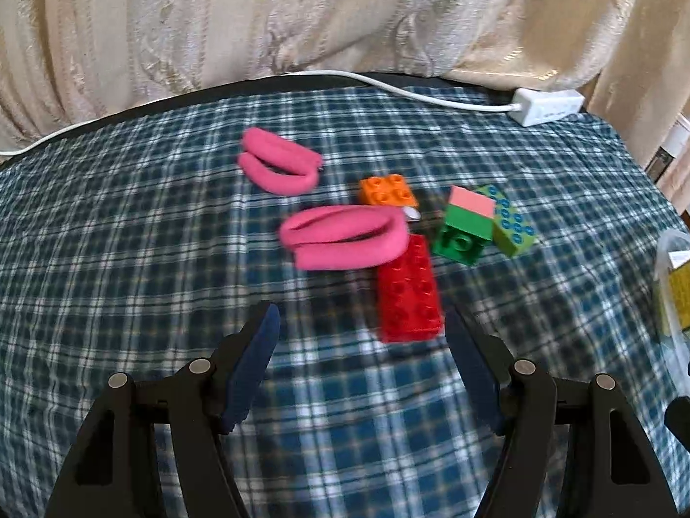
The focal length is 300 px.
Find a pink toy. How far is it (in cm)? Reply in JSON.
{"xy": [316, 232], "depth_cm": 17.1}
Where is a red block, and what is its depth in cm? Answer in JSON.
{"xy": [409, 308], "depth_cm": 15.3}
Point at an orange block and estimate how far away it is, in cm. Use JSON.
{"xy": [379, 191], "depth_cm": 20.5}
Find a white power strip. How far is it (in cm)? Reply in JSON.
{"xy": [537, 106], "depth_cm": 31.5}
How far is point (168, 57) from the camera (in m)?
0.279
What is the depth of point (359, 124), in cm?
29.3
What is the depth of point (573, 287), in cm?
18.8
